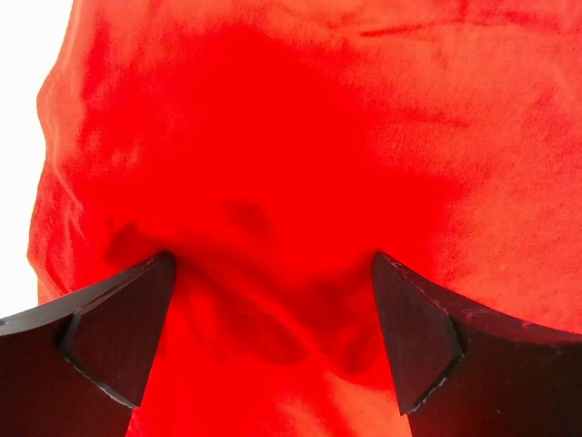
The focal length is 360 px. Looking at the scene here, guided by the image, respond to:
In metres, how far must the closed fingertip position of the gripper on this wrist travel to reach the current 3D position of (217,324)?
0.04

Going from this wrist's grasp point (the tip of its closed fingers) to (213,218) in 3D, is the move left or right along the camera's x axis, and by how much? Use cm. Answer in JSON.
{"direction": "left", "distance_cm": 2.2}

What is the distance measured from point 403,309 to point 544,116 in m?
0.09

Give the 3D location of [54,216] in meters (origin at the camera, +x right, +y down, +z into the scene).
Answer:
(-0.091, -0.002, 0.140)

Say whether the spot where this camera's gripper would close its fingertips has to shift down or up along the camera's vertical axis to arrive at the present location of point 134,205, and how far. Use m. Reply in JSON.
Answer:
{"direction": "up", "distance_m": 0.023}

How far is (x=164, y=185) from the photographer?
0.13 meters

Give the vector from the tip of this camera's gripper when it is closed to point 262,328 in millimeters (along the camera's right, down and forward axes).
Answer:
(-4, 29, 4)

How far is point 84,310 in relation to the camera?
0.284 ft

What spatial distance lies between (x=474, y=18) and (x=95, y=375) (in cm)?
15.7

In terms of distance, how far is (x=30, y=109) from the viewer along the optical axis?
0.13m

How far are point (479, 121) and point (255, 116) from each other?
80 millimetres

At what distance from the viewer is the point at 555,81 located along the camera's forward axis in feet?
0.40

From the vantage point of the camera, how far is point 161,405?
16.4 centimetres

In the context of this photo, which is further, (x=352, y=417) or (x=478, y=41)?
(x=352, y=417)

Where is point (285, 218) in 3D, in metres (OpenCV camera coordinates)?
(0.000, -0.001, 0.135)

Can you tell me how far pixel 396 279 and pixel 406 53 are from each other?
0.08 m

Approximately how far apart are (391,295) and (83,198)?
0.387ft

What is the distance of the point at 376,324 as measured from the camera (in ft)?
0.49

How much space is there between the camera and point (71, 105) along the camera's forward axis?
12.8 cm

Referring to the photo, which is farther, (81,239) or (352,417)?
(352,417)

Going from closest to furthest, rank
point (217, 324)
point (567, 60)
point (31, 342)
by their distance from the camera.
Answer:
point (31, 342) < point (567, 60) < point (217, 324)

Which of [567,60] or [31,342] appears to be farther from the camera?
[567,60]

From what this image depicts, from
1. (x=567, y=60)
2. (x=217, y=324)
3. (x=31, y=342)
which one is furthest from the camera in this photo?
(x=217, y=324)

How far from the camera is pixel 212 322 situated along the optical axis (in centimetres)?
15.5

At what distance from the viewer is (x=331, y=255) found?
140 mm

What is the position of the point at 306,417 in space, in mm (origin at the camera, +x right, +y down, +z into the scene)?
(10, 91, 164)
